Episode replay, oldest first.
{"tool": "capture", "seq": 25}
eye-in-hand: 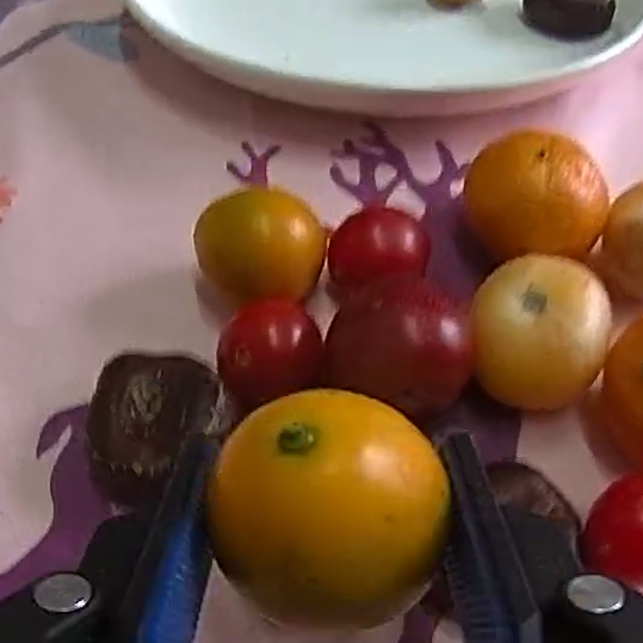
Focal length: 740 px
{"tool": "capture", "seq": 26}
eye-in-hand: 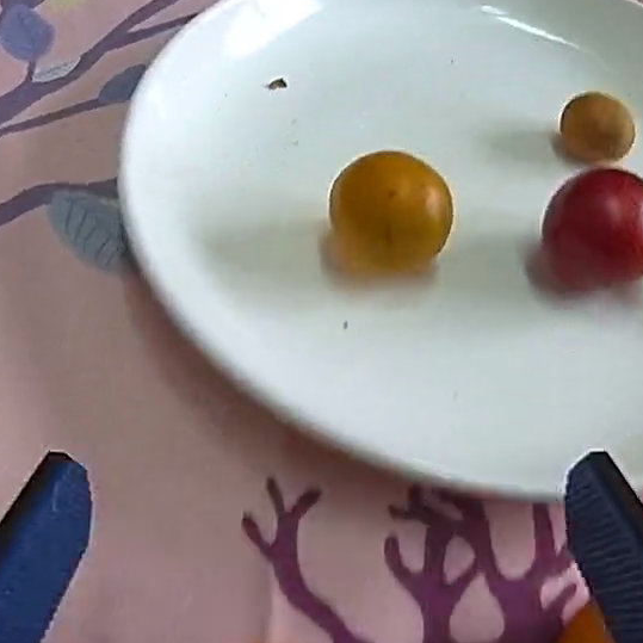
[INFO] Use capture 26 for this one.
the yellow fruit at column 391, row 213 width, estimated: 3.8 centimetres.
